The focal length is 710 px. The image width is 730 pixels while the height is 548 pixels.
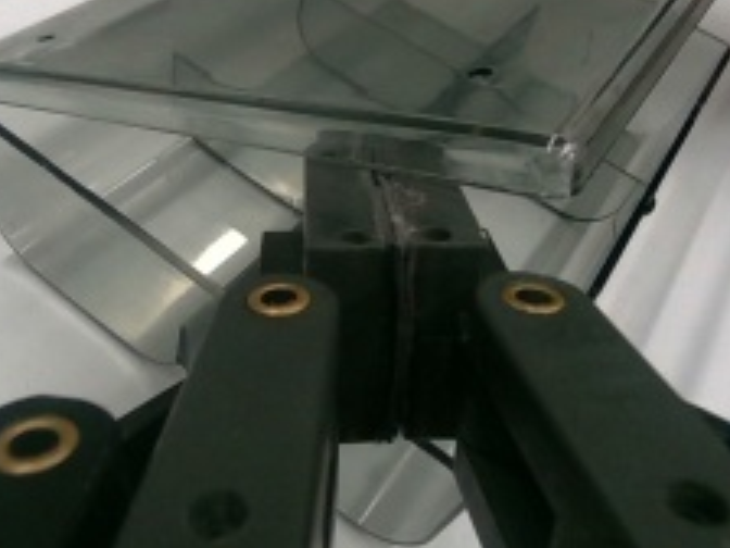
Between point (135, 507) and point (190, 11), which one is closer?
point (135, 507)

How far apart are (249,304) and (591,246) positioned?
6.35 inches

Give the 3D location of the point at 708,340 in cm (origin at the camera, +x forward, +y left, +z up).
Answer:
(20.7, -9.8, -1.9)

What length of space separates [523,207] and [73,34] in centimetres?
13.7

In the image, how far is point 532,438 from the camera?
0.067 meters

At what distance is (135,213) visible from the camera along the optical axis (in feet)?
0.602

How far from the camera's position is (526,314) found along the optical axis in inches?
3.06

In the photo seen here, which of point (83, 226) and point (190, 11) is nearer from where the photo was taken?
point (83, 226)

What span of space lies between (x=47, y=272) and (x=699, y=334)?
17.7 centimetres

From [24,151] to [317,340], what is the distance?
0.295 feet

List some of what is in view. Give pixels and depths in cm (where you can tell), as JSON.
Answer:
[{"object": "tray", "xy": [79, 239], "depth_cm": 14.5}, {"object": "lid", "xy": [373, 27]}]

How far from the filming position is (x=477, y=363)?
0.264ft

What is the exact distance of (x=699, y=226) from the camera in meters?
0.237

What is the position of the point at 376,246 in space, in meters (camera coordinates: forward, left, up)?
(0.087, -0.001, 0.003)

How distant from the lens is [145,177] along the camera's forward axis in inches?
7.53

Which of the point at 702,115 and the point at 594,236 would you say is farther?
the point at 702,115

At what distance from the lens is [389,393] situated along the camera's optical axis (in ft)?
0.291

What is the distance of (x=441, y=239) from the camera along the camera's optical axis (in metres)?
0.090
